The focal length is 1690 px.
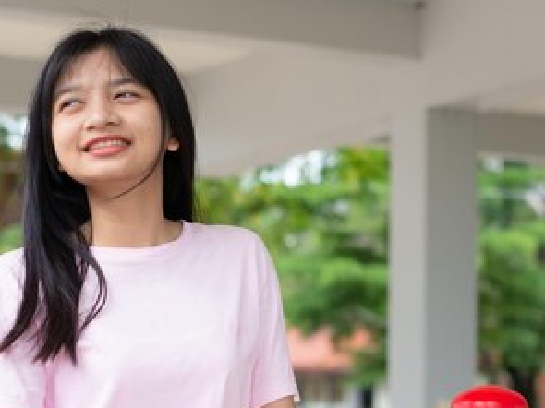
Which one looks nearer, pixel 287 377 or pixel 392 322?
pixel 287 377

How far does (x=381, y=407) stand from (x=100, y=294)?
30.1m

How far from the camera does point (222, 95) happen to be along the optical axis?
8063 mm

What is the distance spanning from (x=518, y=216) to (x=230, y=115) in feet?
45.6

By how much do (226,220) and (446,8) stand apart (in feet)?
23.8

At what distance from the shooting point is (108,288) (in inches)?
73.3

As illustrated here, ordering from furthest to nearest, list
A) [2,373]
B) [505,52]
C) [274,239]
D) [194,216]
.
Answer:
[274,239] → [505,52] → [194,216] → [2,373]

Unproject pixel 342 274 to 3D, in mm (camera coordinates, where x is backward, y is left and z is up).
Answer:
(-18070, -752, -752)

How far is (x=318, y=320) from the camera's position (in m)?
18.7

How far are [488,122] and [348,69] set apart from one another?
1.89 meters

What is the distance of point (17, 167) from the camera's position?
11212 mm

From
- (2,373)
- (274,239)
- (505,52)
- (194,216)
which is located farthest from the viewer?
(274,239)

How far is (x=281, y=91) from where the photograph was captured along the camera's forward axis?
7.54 metres

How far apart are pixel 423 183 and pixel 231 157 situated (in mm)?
1710

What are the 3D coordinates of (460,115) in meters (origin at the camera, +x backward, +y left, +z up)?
(-6.56, -0.73, 0.34)

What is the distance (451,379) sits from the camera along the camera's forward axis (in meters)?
6.48

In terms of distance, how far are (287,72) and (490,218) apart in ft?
45.1

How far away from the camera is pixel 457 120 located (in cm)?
655

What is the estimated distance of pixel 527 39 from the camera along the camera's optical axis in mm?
5799

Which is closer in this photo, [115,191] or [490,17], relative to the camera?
[115,191]

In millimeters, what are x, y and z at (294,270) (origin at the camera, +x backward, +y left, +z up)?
(-18391, -242, -725)

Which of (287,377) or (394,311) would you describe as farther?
(394,311)

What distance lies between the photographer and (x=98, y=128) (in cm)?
192
